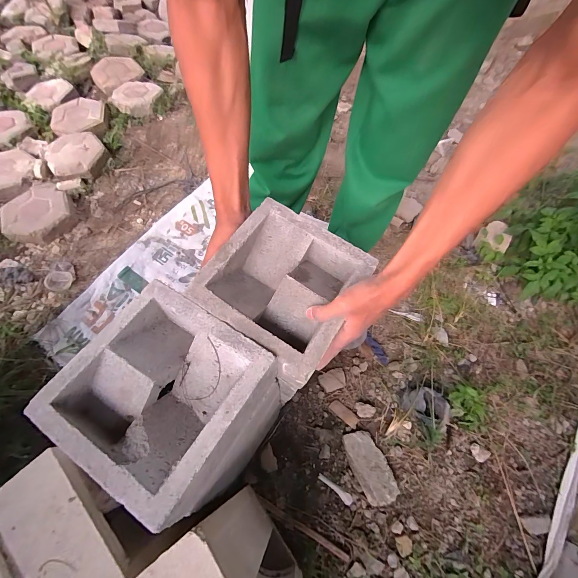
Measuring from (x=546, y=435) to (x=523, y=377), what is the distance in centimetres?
13.9

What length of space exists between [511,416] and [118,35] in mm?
2246

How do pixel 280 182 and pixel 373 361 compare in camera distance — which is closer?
pixel 280 182

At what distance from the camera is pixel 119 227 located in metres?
1.043

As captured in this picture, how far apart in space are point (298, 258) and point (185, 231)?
0.696 meters

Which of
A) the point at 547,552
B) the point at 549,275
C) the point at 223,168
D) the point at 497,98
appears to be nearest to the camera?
the point at 497,98

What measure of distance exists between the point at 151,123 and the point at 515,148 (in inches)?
53.06

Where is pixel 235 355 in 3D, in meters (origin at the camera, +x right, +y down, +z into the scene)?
(-0.064, 0.078, 0.364)

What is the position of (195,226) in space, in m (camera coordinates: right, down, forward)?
(-0.317, -0.213, 1.046)

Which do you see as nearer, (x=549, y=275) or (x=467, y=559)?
(x=467, y=559)

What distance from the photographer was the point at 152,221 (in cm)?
106.1

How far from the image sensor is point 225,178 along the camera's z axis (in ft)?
1.377

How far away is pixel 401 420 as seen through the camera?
2.522 feet

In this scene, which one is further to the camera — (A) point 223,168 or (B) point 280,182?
(B) point 280,182

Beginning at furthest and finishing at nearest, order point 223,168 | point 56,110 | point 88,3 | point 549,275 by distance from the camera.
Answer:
point 88,3, point 56,110, point 549,275, point 223,168

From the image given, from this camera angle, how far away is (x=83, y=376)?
1.164 feet

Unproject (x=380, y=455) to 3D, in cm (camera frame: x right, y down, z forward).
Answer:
(21.6, 39.3, 72.7)

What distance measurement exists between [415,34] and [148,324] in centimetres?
53.0

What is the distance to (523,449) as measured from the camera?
0.727 meters

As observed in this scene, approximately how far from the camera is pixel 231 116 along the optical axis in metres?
0.376

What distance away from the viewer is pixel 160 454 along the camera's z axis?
1.085ft

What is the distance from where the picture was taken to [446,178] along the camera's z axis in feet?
1.068

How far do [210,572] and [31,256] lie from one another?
40.69 inches
